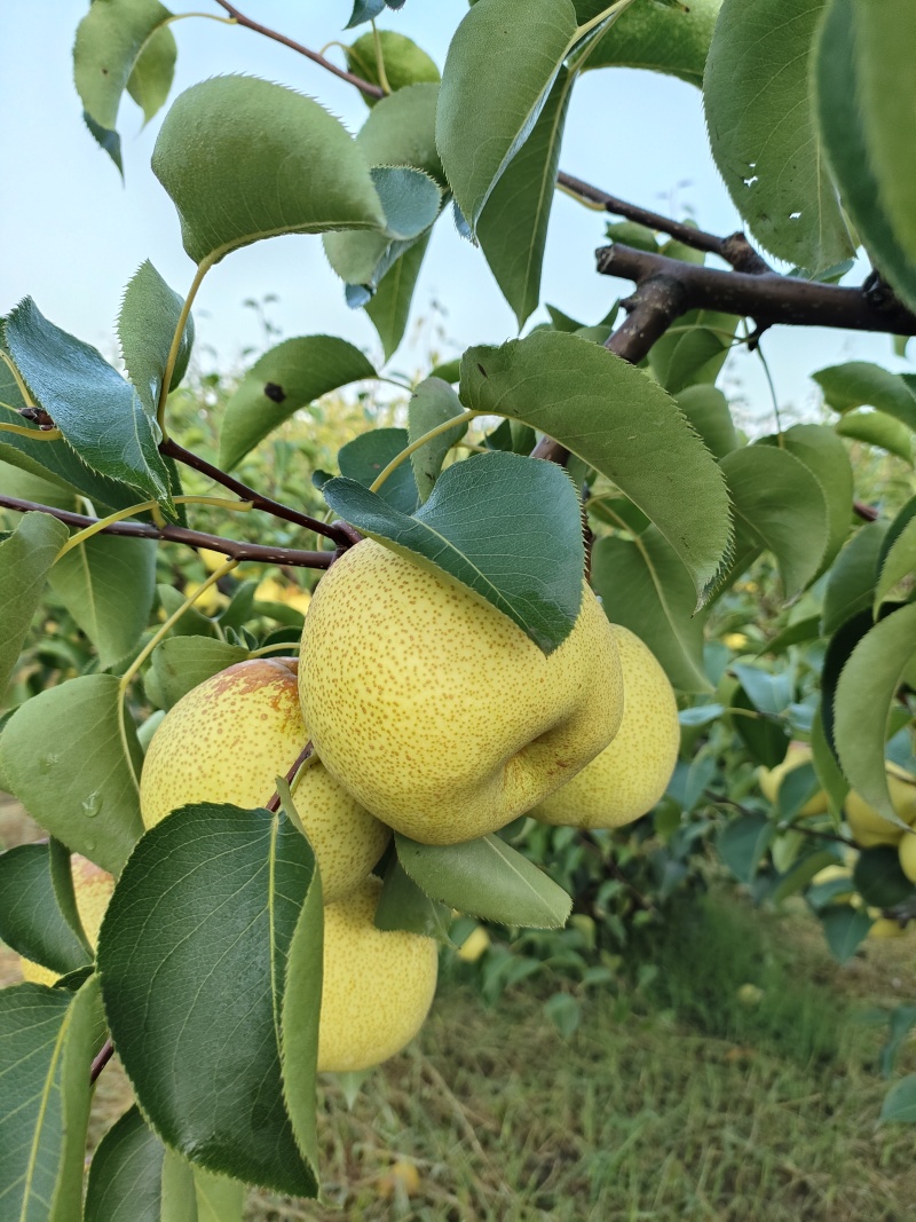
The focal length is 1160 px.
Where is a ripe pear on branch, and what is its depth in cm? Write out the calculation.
Location: (449, 698)
Edge pixels: (302, 641), (598, 751)
Apparent span = √((598 − 302)² + (751 − 641)²) = 316 px
Physical span ≈ 8.3 cm
Distance from the camera = focal length × physical span ÷ apparent span = 1160 × 8.3 ÷ 316 = 30.5 cm
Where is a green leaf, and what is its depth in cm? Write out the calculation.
Location: (213, 987)
Edge pixels: (202, 804), (223, 1171)
Apparent span = √((223 − 202)² + (1171 − 804)²) = 368 px
Physical span ≈ 9.0 cm
Distance from the camera = focal length × physical span ÷ apparent span = 1160 × 9.0 ÷ 368 = 28.4 cm
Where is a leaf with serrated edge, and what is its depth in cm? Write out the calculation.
Location: (612, 434)
Edge pixels: (471, 348), (729, 529)
Apparent span = √((729 − 471)² + (529 − 348)²) = 315 px
Physical span ≈ 8.2 cm
Distance from the camera = focal length × physical span ÷ apparent span = 1160 × 8.2 ÷ 315 = 30.2 cm
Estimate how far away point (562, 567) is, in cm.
27.6
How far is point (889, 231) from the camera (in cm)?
19.0
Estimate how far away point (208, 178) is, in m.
0.275
